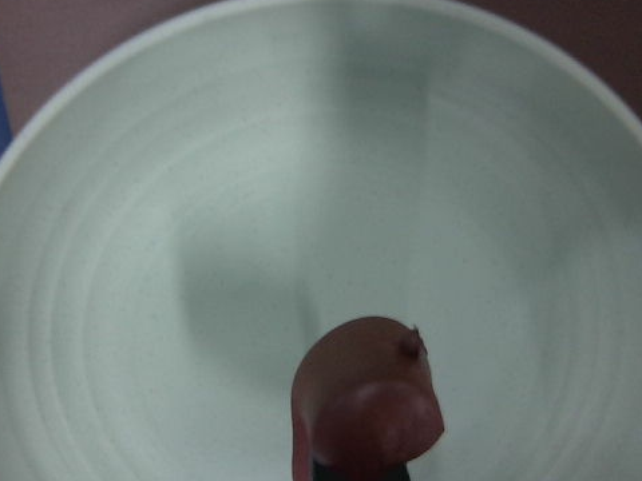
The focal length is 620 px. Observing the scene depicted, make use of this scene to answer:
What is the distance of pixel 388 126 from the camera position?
0.182m

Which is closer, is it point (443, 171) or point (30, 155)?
point (30, 155)

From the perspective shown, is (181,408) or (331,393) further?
(181,408)

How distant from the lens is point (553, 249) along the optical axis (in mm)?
193

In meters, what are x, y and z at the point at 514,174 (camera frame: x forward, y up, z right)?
(0.187, 0.020, 0.058)

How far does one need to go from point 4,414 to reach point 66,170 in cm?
7.5

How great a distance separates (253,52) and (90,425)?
12.5cm

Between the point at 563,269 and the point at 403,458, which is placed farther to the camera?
the point at 563,269

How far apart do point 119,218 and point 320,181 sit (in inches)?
2.38

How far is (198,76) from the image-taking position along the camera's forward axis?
0.555 feet

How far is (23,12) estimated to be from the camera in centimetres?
17.0

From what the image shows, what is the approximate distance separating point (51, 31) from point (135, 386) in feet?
0.358

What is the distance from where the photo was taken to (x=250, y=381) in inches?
7.86

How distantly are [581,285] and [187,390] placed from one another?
0.129m

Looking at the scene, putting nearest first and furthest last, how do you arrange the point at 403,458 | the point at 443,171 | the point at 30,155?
1. the point at 403,458
2. the point at 30,155
3. the point at 443,171

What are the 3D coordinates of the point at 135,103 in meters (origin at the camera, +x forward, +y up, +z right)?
(0.169, 0.037, -0.050)

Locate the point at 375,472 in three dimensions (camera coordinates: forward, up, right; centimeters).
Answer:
(13.8, -5.2, 1.2)

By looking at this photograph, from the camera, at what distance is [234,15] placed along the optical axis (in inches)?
6.46

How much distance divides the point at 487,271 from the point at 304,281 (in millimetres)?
58

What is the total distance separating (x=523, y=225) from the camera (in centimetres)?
19.2

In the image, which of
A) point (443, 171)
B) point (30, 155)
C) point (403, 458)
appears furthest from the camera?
point (443, 171)

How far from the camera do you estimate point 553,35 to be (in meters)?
0.179

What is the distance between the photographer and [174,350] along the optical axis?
19.6 cm
